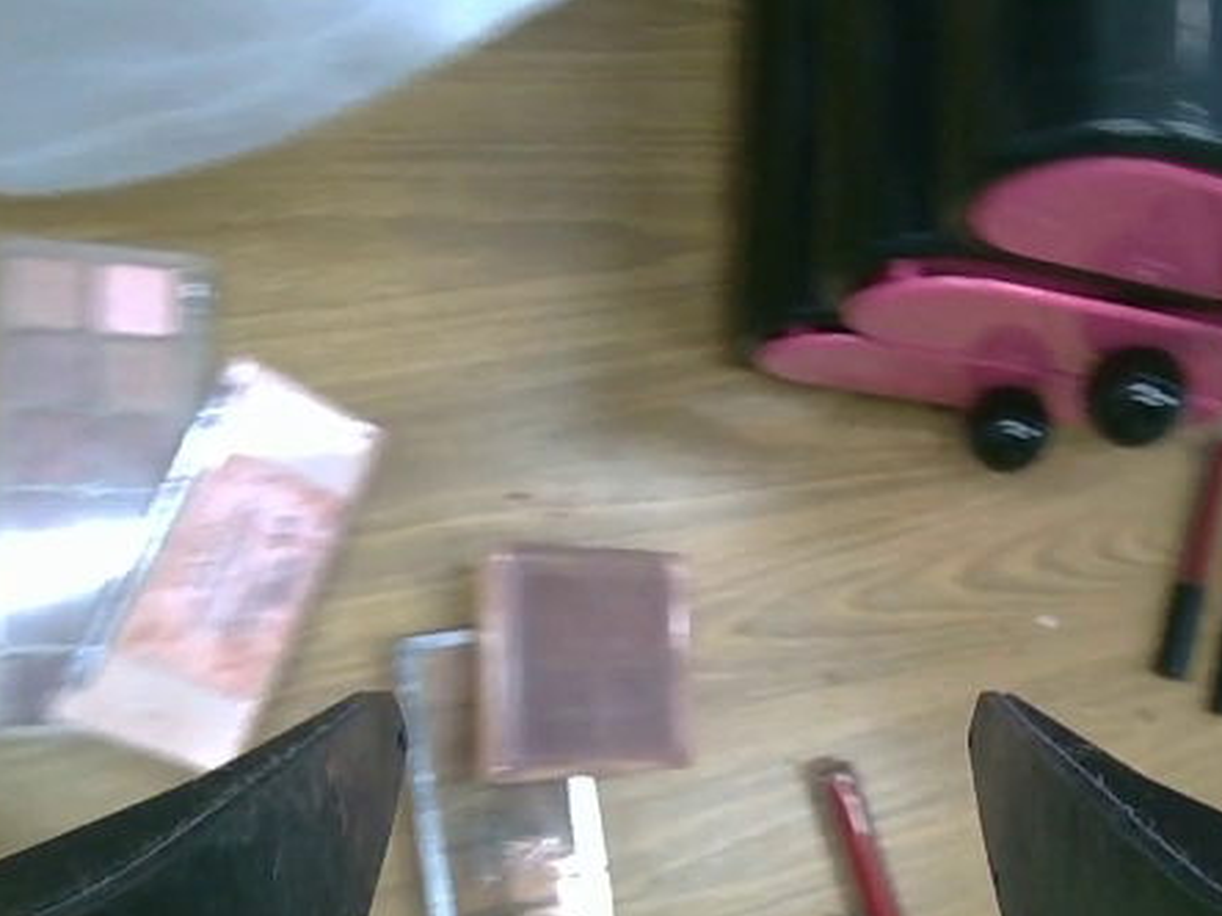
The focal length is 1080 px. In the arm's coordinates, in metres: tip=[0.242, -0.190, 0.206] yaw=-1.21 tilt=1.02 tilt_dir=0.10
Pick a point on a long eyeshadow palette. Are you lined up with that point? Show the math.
Long eyeshadow palette: at (100, 329)
Going straight down, the gripper lands at: (480, 703)
Gap right in the picture ≈ -0.101 m
Gap up in the picture ≈ 0.101 m
Picture right, in the arm's axes = (cos(yaw), sin(yaw)) = (cos(-1.21), sin(-1.21)) = (0.353, -0.936)
Picture up, in the arm's axes = (-sin(yaw), cos(yaw)) = (0.936, 0.353)
Move = gap right * picture right + gap up * picture up = -0.101 * (0.353, -0.936) + 0.101 * (0.936, 0.353) = (0.059, 0.130) m
New position = tip + move = (0.242, -0.190) + (0.059, 0.130) = (0.301, -0.060) m
Length of the move = sqrt(0.059^2 + 0.130^2) = 0.143 m
Lined up (within 0.02 m)? 0.143 >= 0.02, so no
